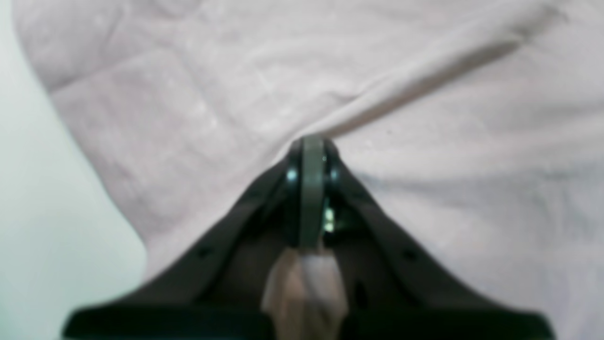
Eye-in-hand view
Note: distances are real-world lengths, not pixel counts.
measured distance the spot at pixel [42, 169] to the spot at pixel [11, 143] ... 18 mm
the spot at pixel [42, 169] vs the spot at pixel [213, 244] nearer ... the spot at pixel [213, 244]
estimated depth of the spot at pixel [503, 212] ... 124 mm
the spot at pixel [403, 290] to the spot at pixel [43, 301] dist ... 167 mm
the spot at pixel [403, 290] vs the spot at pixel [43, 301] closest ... the spot at pixel [403, 290]
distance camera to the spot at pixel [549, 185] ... 123 mm
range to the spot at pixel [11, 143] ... 119 mm
